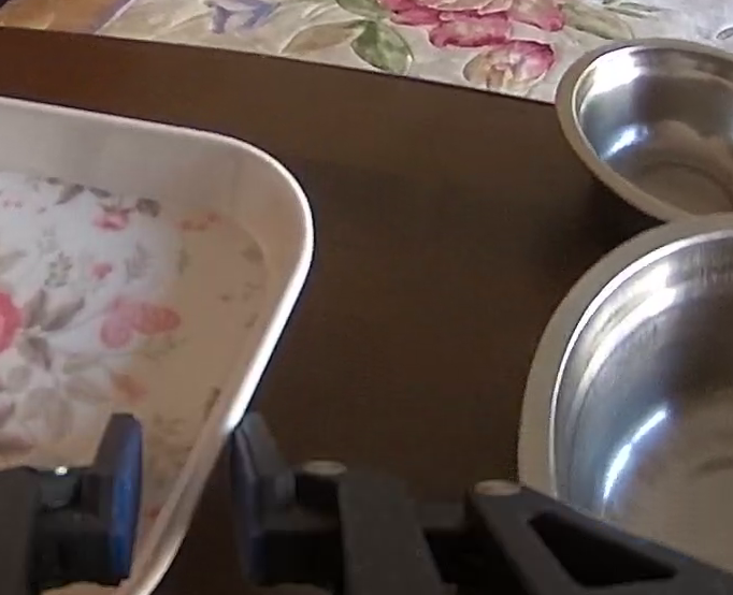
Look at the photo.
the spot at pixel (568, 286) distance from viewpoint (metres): 0.298
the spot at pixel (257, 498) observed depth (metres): 0.103
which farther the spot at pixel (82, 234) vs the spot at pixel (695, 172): spot at pixel (695, 172)
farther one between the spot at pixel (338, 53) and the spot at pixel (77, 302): spot at pixel (338, 53)
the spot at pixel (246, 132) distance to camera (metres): 0.363
